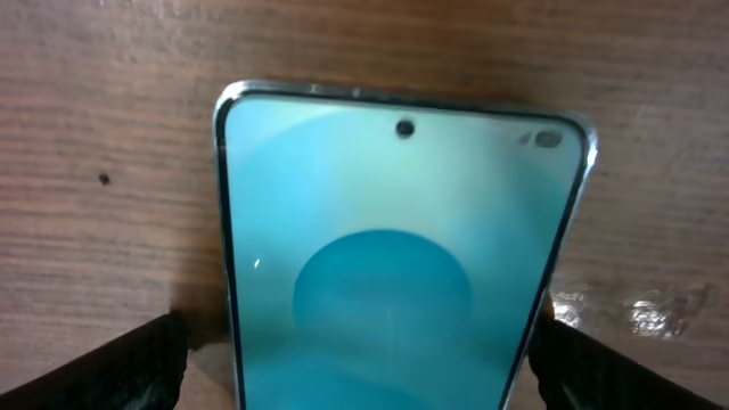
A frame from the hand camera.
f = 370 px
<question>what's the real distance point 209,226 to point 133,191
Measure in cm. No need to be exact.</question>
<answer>Approximately 2 centimeters</answer>
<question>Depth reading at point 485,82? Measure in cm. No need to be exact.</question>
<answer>Approximately 7 centimeters</answer>
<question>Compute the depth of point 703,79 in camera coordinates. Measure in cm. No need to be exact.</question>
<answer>Approximately 7 centimeters</answer>
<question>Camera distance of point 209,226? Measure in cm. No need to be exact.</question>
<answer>Approximately 9 centimeters</answer>
